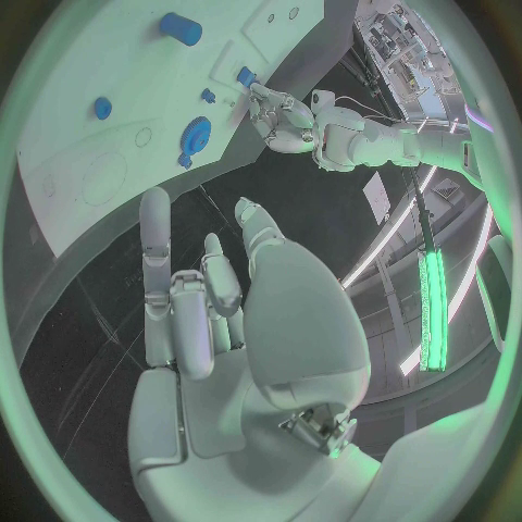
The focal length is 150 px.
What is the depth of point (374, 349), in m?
1.972
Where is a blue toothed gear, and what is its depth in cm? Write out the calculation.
Position in the image: (196, 135)
Endpoints: (186, 155), (205, 118)
Size in pixels = sqrt((205 - 186)^2 + (155 - 118)^2) = 42 px
True size: about 5.8 cm
Distance from the camera = focal length * true size / size in pixels = 150 * 5.8 / 42 = 20.7 cm
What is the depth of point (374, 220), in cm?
95.9
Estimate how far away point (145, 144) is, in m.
0.135
